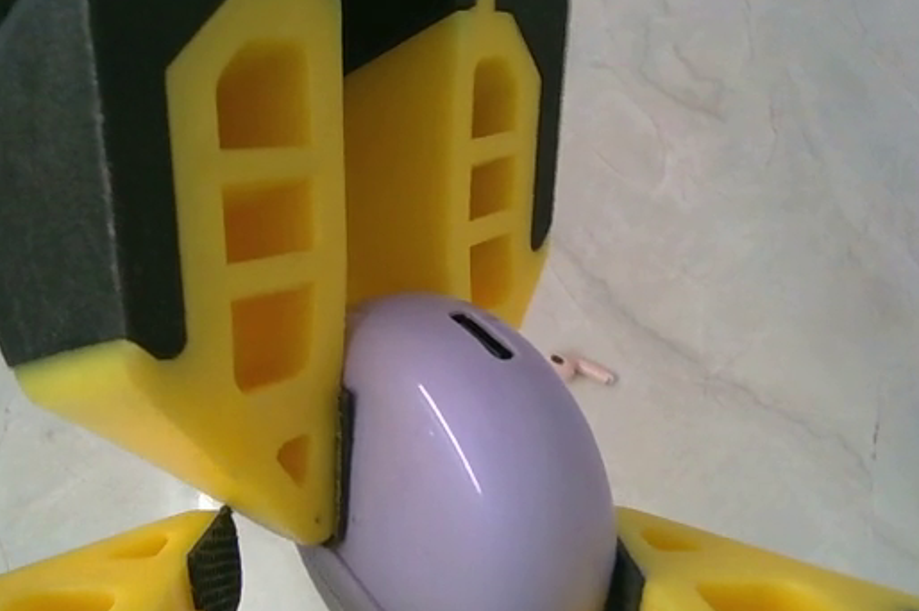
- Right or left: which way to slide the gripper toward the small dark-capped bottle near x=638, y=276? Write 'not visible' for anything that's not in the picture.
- not visible
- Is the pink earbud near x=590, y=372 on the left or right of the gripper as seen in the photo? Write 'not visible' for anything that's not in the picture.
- right
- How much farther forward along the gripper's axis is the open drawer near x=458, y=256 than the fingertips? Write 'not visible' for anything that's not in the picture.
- not visible
